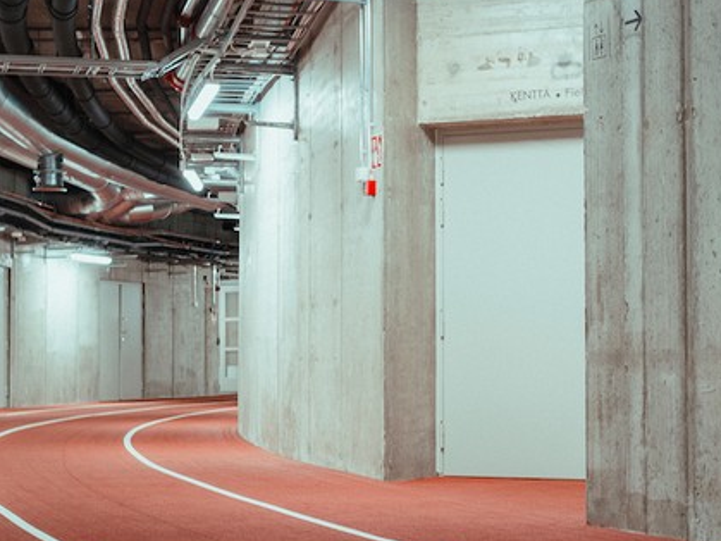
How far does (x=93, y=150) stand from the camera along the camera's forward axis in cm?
2976

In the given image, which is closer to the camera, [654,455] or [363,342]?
[654,455]

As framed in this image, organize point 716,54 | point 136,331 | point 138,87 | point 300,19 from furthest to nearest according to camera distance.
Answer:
point 136,331 → point 138,87 → point 300,19 → point 716,54

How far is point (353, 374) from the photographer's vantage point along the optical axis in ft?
50.4

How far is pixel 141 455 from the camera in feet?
59.4

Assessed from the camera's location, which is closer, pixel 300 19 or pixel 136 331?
pixel 300 19

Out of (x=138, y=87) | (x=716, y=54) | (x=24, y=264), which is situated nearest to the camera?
(x=716, y=54)

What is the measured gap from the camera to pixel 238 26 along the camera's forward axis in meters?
16.6

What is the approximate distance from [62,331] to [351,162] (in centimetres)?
2730

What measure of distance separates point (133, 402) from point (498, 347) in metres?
28.8

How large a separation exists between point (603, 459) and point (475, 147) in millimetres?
5755

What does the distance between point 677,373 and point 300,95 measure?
10.4 metres

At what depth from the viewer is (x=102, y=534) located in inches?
388

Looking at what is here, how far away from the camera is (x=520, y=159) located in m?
14.8

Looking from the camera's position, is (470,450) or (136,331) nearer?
(470,450)

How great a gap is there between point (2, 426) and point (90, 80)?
22.2 feet

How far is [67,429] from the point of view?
24776 millimetres

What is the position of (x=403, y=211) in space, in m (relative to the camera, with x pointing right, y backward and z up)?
(0.47, -14.65, 0.63)

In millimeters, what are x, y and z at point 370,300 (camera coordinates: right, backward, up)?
(117, -14872, -329)

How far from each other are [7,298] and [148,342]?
8994 mm

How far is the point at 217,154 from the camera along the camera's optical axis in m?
24.5

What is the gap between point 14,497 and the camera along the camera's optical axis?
12.8 meters

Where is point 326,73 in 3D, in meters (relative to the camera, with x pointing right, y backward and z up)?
(-0.41, -17.08, 2.43)
